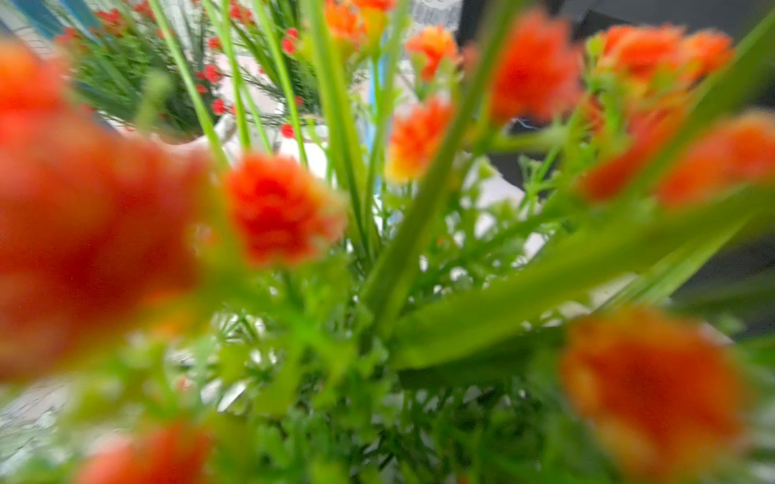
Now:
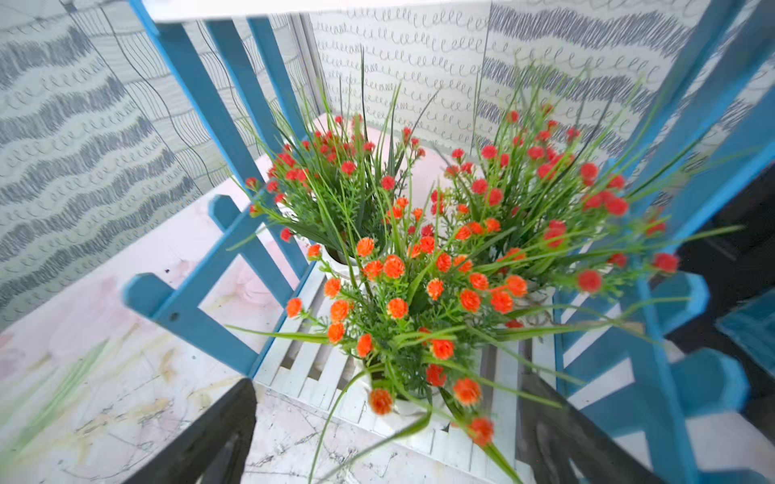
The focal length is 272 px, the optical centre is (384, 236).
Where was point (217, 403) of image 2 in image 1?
moved
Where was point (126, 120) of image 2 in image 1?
out of view
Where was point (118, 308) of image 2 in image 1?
out of view
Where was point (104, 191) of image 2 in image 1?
out of view
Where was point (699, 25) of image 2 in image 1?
out of view
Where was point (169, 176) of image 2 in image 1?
out of view
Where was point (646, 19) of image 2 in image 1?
out of view
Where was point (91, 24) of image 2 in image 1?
out of view
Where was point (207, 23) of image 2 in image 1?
out of view
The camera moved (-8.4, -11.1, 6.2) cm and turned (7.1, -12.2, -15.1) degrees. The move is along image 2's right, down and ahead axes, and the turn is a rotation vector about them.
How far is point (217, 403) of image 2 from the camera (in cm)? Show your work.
Match in image 1: it moved, so can't triangulate
Depth: about 8.0 cm
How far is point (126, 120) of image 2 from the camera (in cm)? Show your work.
Match in image 1: out of view, so can't triangulate
Depth: about 41.8 cm
